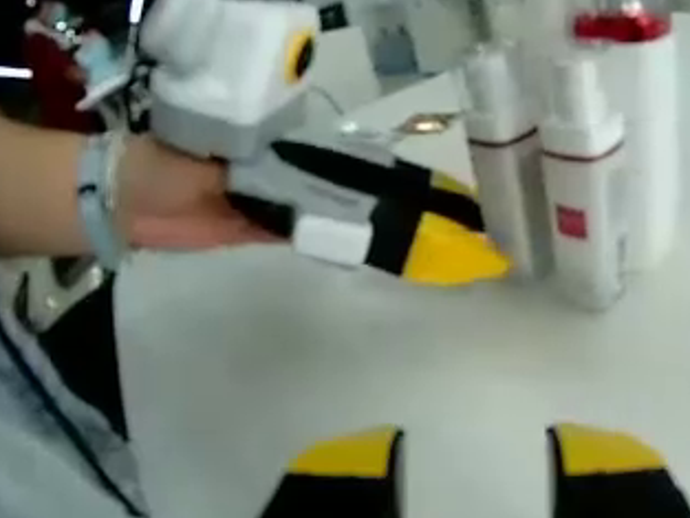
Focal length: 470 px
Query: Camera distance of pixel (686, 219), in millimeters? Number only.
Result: 214
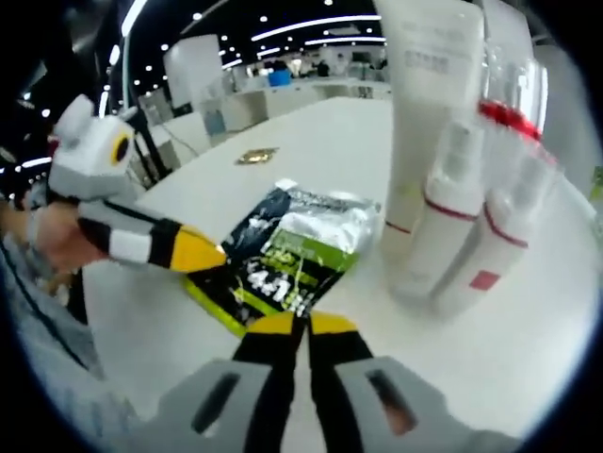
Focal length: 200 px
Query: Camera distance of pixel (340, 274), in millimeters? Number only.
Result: 142
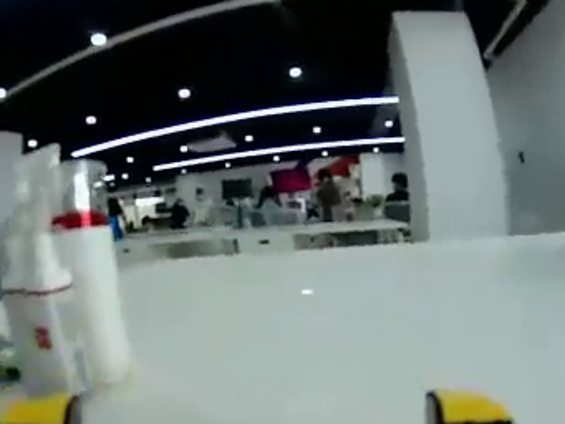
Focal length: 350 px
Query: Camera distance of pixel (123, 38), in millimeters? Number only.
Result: 2789
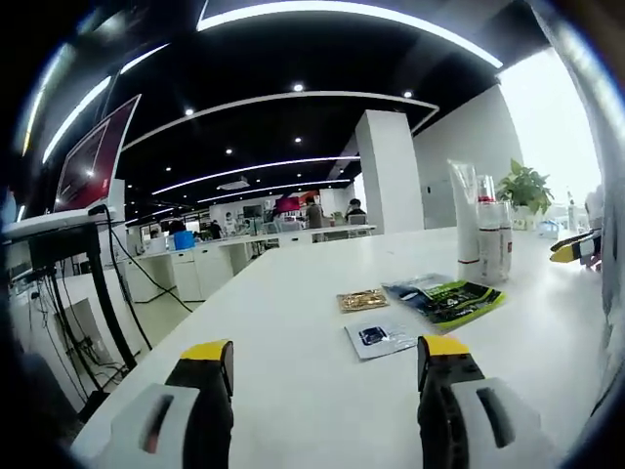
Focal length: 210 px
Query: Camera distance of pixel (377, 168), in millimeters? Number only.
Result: 2687
